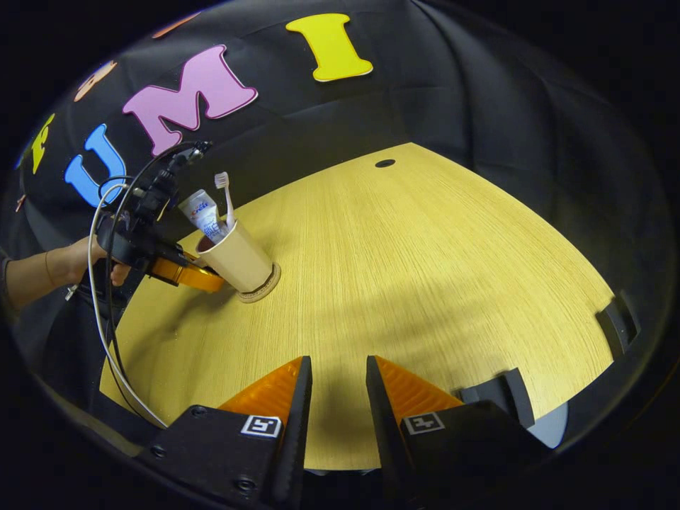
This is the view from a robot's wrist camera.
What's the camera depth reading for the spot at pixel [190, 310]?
Approximately 15.1 in

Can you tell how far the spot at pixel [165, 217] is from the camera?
Approximately 25.5 in

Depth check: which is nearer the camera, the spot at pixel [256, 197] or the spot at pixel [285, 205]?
The spot at pixel [285, 205]

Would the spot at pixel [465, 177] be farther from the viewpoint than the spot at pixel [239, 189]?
Nope

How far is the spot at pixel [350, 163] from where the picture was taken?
Approximately 24.7 in

